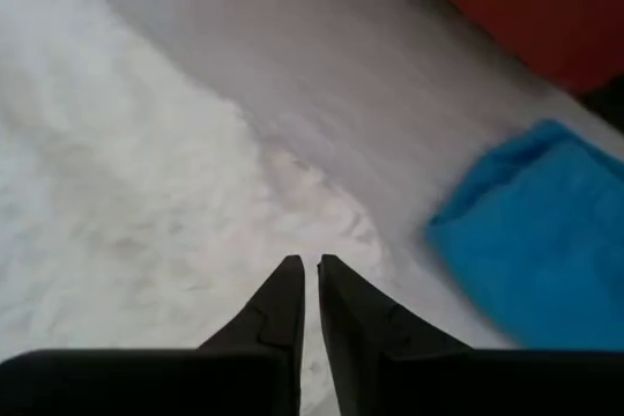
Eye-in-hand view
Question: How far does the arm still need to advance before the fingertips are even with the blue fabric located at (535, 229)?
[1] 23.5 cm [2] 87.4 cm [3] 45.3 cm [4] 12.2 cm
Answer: 4

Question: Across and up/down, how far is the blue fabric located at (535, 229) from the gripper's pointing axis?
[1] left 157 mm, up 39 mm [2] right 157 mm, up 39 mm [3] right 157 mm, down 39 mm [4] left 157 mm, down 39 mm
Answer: 3

